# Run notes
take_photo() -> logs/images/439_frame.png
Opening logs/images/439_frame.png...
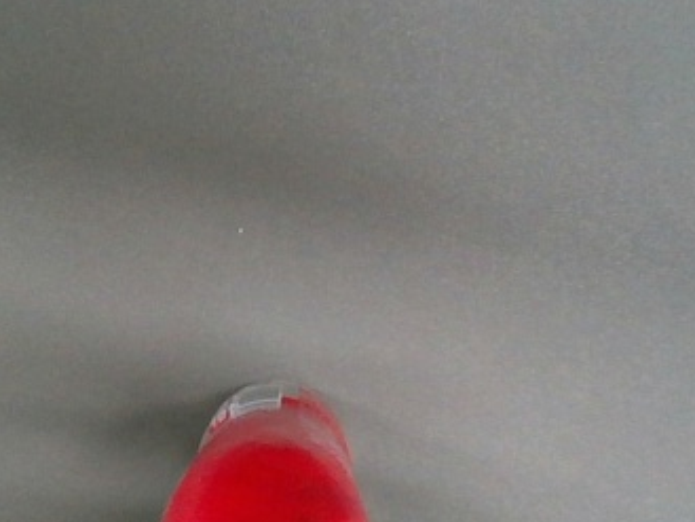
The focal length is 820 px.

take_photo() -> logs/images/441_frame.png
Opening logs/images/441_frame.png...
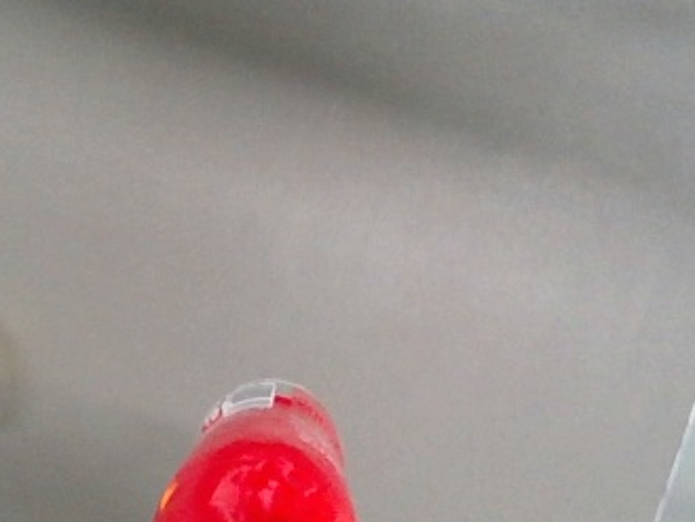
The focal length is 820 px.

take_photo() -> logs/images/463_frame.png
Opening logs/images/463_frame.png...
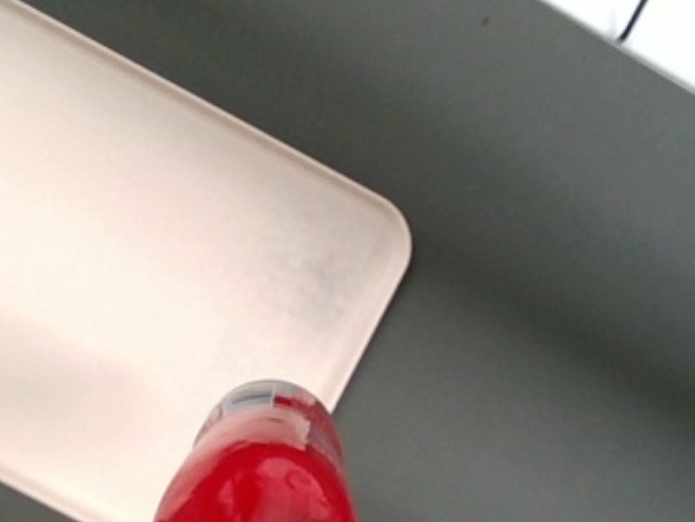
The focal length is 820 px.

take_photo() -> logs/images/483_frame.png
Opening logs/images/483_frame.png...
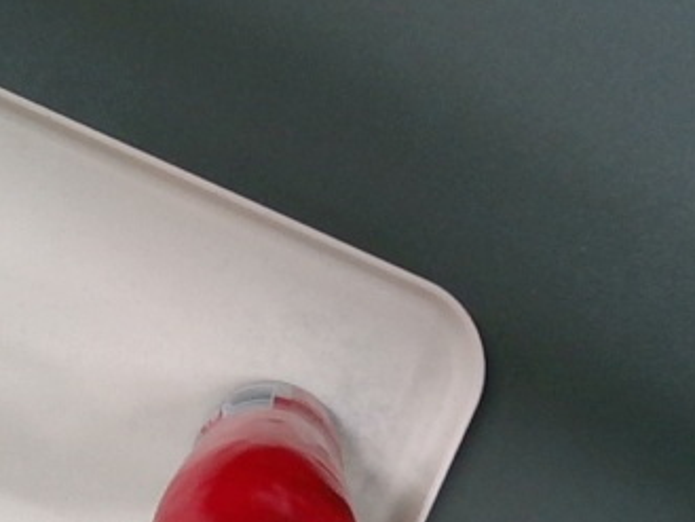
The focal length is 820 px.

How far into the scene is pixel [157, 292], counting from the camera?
0.305 meters
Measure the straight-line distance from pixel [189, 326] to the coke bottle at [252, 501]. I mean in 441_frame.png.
0.467 meters
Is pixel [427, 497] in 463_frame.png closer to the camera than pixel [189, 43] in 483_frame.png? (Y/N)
N
